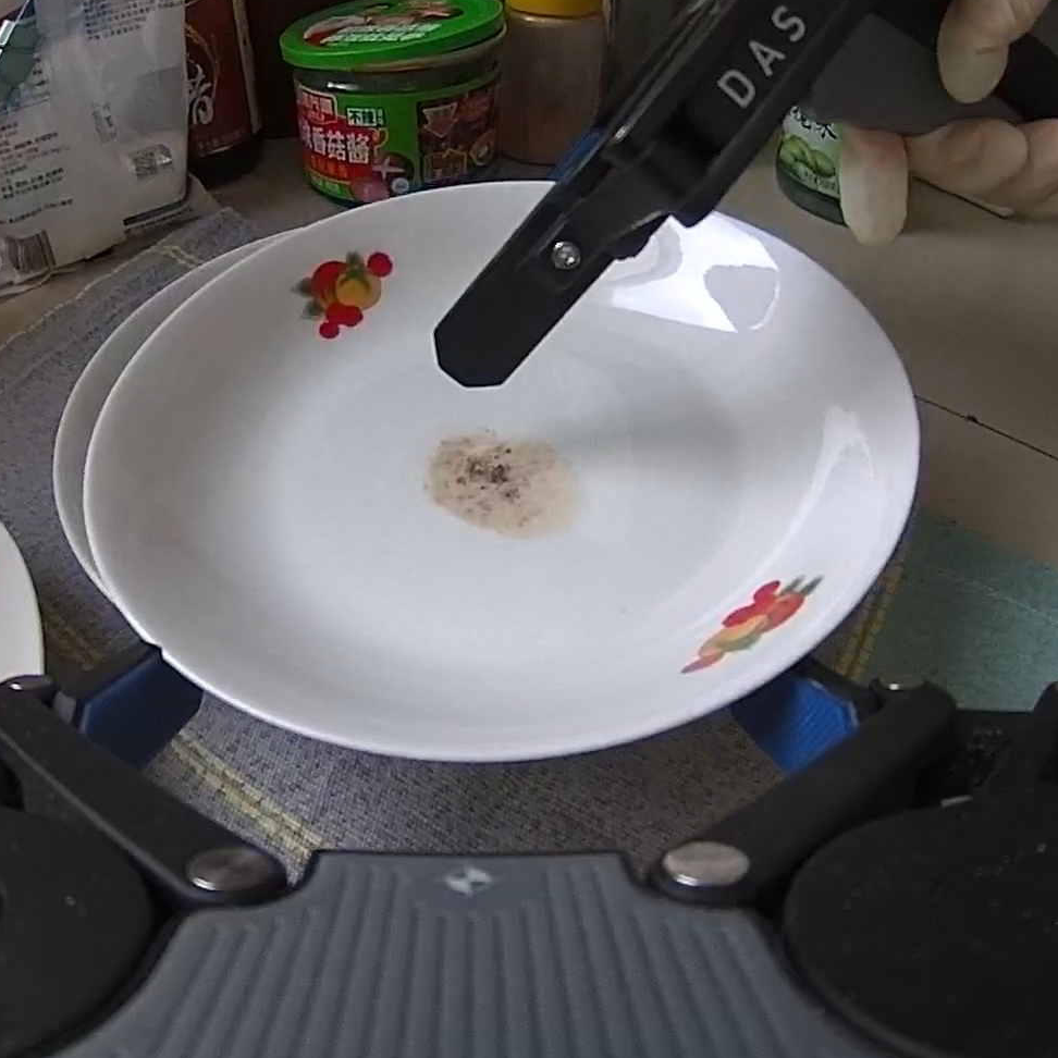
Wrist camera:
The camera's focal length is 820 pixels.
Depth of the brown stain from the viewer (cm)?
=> The depth of the brown stain is 18.1 centimeters.
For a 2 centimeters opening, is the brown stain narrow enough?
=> No.
